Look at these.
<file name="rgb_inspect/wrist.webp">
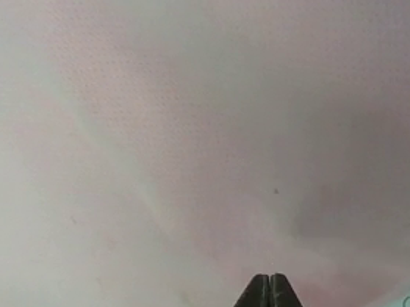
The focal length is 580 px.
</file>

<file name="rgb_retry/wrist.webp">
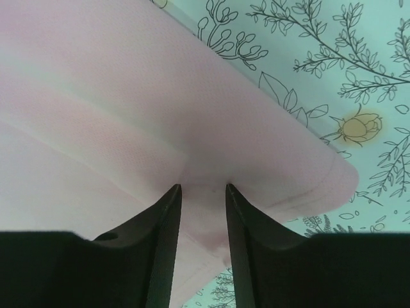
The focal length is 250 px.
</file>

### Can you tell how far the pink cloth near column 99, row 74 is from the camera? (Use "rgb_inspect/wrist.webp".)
16.5 centimeters.

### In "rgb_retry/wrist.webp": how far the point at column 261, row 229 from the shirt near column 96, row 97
10.8 centimeters.

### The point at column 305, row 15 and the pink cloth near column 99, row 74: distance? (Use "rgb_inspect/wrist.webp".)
6.0 centimeters.

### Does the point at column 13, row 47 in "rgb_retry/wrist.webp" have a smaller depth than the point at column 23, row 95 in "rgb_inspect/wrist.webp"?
Yep.

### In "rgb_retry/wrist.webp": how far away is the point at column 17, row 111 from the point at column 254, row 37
13.6 centimeters.

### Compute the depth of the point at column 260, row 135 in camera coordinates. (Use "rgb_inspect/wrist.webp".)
15.7 centimeters.

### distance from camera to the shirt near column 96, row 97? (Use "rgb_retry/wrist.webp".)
13.4 centimeters.

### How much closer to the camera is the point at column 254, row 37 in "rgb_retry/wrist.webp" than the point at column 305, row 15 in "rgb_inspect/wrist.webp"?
2.4 centimeters.

